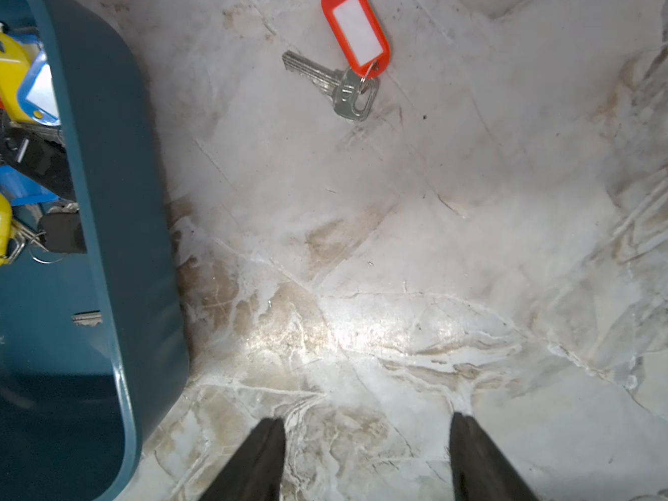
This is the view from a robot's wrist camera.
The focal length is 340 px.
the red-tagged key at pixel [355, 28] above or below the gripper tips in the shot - above
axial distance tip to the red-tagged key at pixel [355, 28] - 13.8 centimeters
